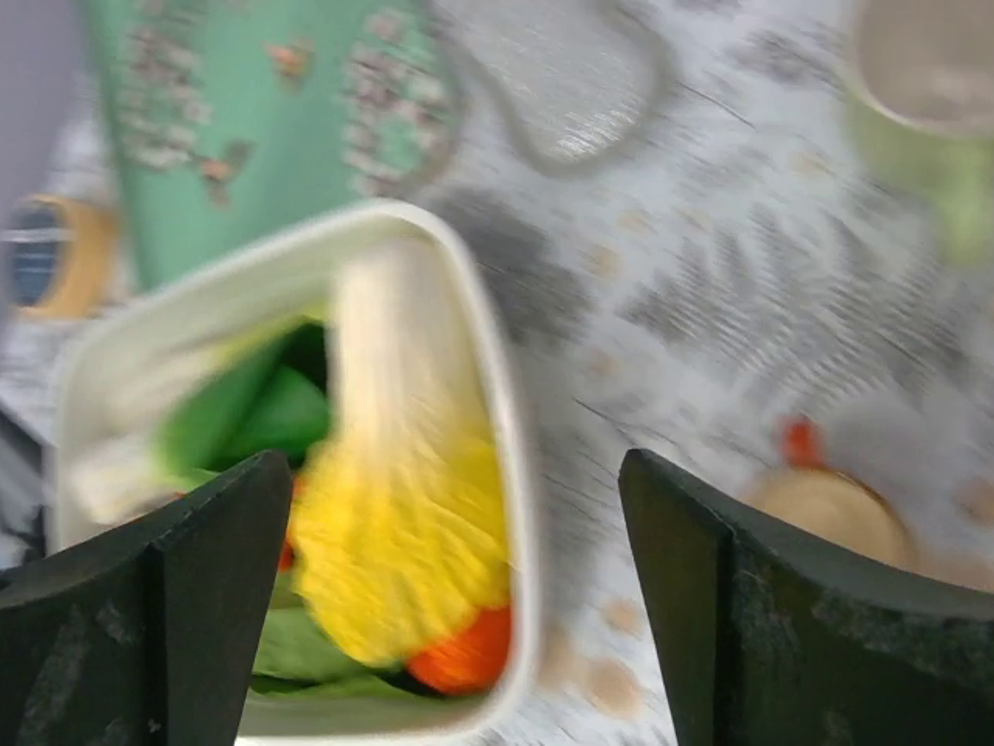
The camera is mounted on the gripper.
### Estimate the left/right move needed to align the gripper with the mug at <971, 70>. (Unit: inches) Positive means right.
+9.1

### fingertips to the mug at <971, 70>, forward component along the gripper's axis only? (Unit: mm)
216

